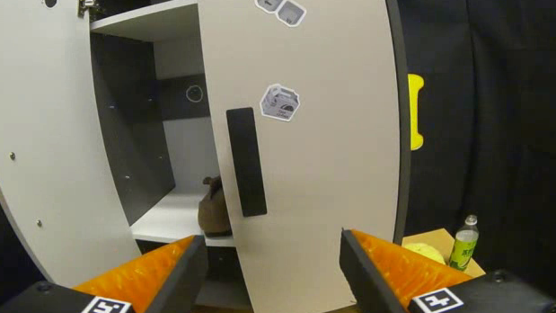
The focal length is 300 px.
the surface at column 50, row 18 distance to camera (millimeters)	266
viewer distance to the surface at column 154, row 142 (millimeters)	663
camera-to-surface at column 54, row 219 distance (millimeters)	298
